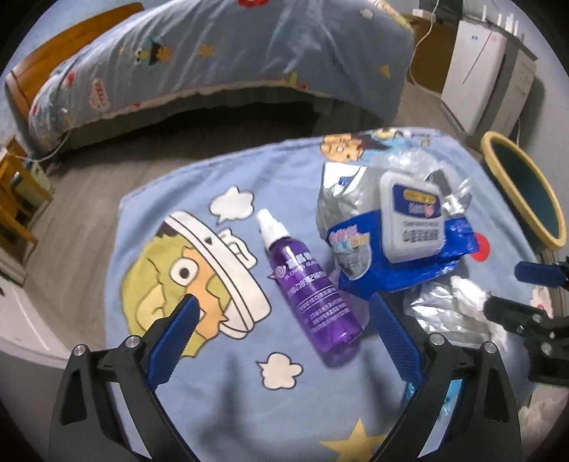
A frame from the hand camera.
the point at (259, 272) depth	180 mm
closer to camera (the point at (160, 240) vs the point at (254, 130))	the point at (160, 240)
Distance (the point at (254, 130), the point at (323, 347))	686 mm
closer: the point at (235, 59) or the point at (323, 347)	the point at (323, 347)
the point at (133, 173) camera range	610 mm
distance from the point at (279, 186) to the point at (133, 173)	668 mm
lens-to-point at (279, 186) distance	223 mm
